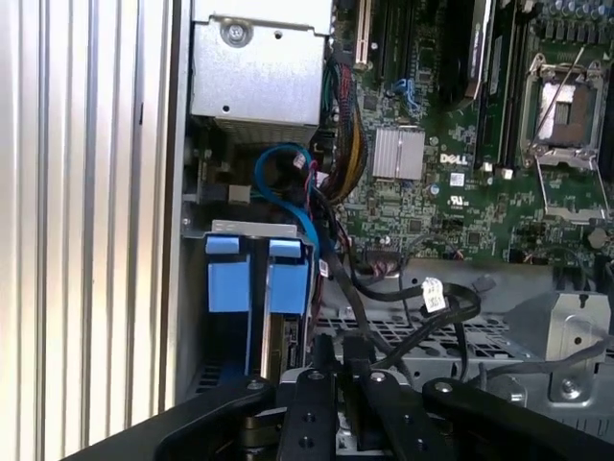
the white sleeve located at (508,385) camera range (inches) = No white sleeve in this image.
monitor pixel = Not in the image.
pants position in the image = Not in frame.
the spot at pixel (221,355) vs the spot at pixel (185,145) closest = spot at pixel (185,145)
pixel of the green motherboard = (451,183)
